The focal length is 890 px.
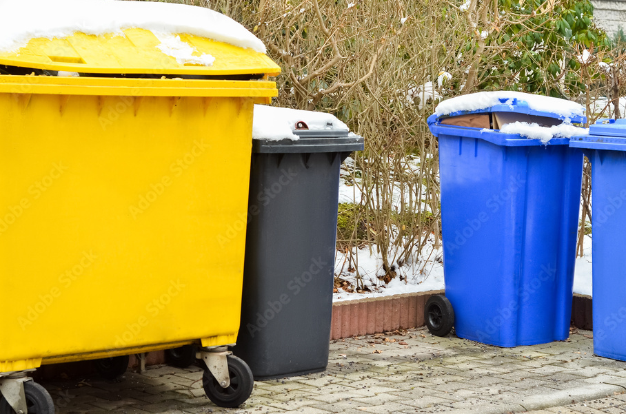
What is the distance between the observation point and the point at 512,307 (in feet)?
17.1

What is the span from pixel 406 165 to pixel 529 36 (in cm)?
204

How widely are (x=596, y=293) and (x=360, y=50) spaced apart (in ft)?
7.01

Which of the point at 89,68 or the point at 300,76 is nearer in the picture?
the point at 89,68

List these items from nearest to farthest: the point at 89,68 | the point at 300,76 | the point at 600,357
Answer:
the point at 89,68 < the point at 600,357 < the point at 300,76

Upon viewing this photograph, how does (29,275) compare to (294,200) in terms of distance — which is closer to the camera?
(29,275)

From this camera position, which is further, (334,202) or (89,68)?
(334,202)

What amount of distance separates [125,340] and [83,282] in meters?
0.33

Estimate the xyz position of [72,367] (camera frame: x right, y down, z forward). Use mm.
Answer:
(-1223, 816, 4524)

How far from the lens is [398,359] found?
4948mm

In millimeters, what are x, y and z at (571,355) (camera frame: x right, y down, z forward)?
(1483, 856, 5096)

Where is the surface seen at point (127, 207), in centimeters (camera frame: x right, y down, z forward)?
(-77, 0, 369)

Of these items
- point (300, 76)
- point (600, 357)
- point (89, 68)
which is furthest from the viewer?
point (300, 76)

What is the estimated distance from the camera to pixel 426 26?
240 inches

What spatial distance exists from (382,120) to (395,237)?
861 millimetres

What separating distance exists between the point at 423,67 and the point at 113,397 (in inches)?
121

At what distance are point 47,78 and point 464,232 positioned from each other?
282 cm

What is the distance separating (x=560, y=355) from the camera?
5.10 m

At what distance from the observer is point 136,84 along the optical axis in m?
3.56

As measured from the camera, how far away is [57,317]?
3.55m

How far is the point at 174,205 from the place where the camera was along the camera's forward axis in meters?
3.81

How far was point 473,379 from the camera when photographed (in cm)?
456

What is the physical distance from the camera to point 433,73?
19.7 feet
